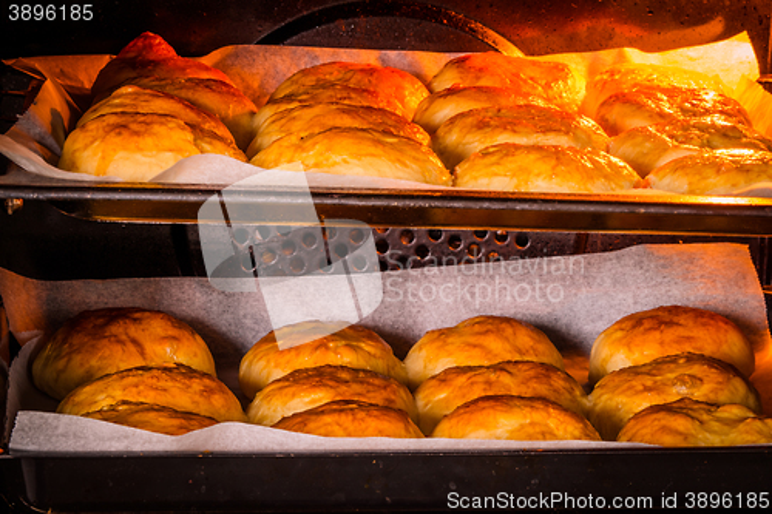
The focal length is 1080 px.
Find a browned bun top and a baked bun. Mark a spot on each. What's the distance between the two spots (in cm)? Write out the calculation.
Browned bun top: pixel (158, 392), depth ≈ 58.5 cm
Baked bun: pixel (355, 156), depth ≈ 59.1 cm
Offset across the image ≈ 16.6 cm
Depth offset = 59.1 − 58.5 = 0.6 cm
Total distance = √(offset across the image² + depth offset²) = √(16.6² + 0.6²) = 16.6 cm
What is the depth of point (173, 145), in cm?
58.2
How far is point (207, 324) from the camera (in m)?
0.70
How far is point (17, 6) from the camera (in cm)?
66.1
